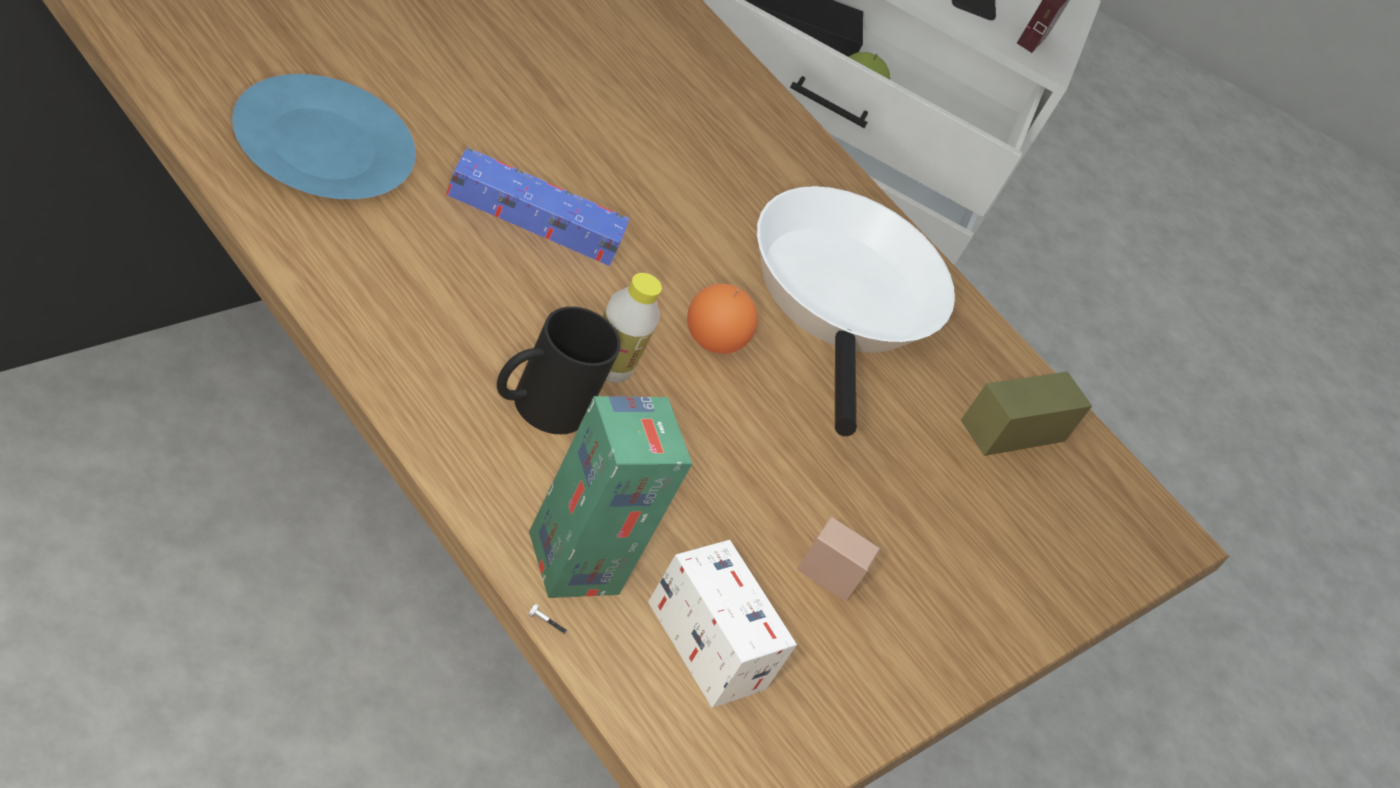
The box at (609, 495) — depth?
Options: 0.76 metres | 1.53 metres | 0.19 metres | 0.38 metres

1.53 metres

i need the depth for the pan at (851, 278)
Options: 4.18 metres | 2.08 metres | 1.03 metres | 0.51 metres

2.08 metres

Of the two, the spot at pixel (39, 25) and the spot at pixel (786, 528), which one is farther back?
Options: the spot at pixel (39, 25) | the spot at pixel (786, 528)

the spot at pixel (39, 25)

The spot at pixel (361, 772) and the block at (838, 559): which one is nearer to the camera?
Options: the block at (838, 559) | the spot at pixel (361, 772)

the block at (838, 559)

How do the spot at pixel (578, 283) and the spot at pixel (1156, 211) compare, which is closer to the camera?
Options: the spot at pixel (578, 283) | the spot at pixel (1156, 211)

the spot at pixel (578, 283)

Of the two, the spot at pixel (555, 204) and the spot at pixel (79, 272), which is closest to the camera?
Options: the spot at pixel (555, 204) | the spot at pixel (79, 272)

the spot at pixel (555, 204)

